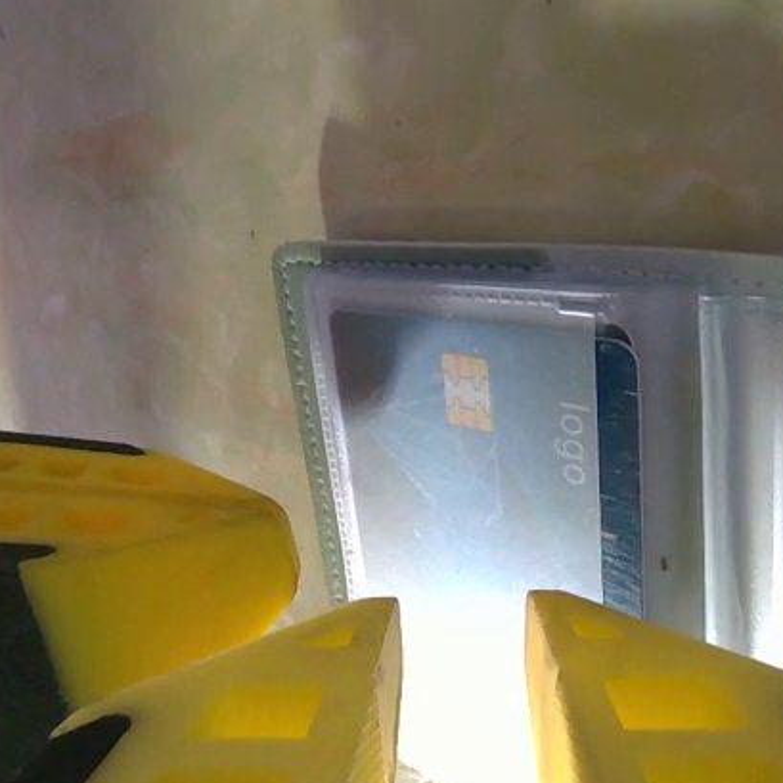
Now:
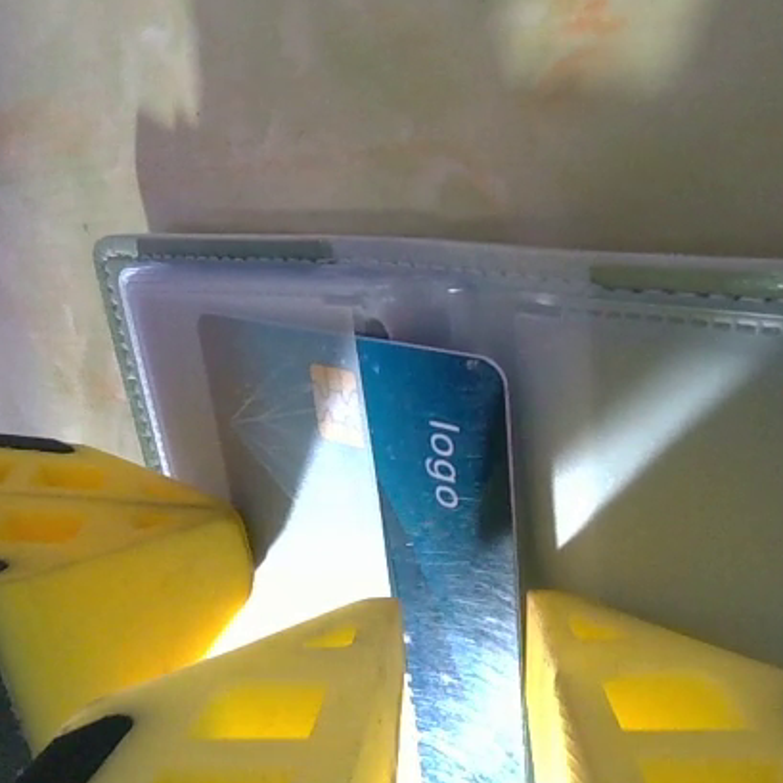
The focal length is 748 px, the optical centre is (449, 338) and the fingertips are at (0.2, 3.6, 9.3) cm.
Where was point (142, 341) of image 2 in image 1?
[318, 347]
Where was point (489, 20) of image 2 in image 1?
[758, 27]
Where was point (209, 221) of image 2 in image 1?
[401, 228]
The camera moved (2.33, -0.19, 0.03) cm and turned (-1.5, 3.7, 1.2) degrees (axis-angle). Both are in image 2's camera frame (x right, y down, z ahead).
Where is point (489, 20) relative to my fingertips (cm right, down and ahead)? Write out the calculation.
Match in image 1: (758, 27)
Lens distortion: small
Corrected for the turn = (758, 27) rotated by (1.5, -3.7, -1.2) degrees = (699, 6)
Shift in x = 699 - 489 = 210 px
Pixels from centre = 699 - 449 = 250 px
Depth = (focal length * move right - pixels from centre * move ahead) / shift = (748 * 2.33 - 250 * 0.03) / 210 = (1742.84 - 7.5) / 210 = 1735.34 / 210 = 8.3 cm
Right of the camera = (x - centre x) * depth / focal length = (489 - 449) * 8.3 / 748 = 0.4 cm
Down from the camera = (y - centre y) * depth / focal length = (20 - 338) * 8.3 / 748 = -3.5 cm
Offset = (right, down, depth) - fingertips = (0.4, -3.5, 8.3) - (0.2, 3.6, 9.3) = (0.2, -7.1, -1.0) cm
Between the fingers? no
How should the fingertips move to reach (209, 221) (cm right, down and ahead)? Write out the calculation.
Match in image 1: (401, 228)
Lens distortion: small
Corrected for the turn = (401, 228) rotated by (1.5, -3.7, -1.2) degrees = (349, 209)
Shift in x = 349 - 209 = 140 px
Pixels from centre = 349 - 449 = -100 px
Depth = (focal length * move right - pixels from centre * move ahead) / shift = (748 * 2.33 - (-100) * 0.03) / 140 = (1742.84 - (-3)) / 140 = 1745.84 / 140 = 12.5 cm
Right of the camera = (x - centre x) * depth / focal length = (209 - 449) * 12.5 / 748 = -4.0 cm
Down from the camera = (y - centre y) * depth / focal length = (221 - 338) * 12.5 / 748 = -2.0 cm
Offset = (right, down, depth) - fingertips = (-4.0, -2.0, 12.5) - (0.2, 3.6, 9.3) = (-4.2, -5.6, 3.2) cm
Between the fingers? no
